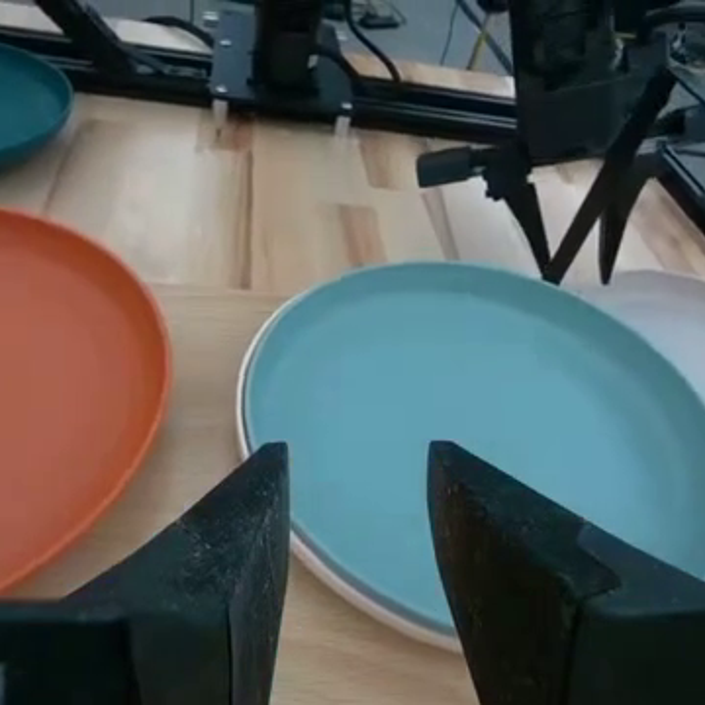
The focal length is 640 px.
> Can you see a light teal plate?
Yes.
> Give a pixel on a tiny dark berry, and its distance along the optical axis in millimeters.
No tiny dark berry in this image.
